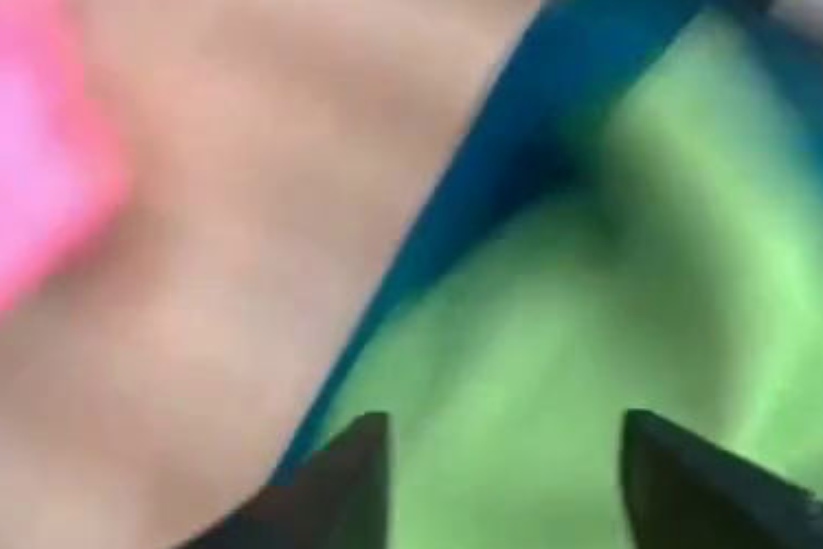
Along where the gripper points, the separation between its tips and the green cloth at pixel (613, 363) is sixteen centimetres.
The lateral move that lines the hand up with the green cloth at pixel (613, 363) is five centimetres right.
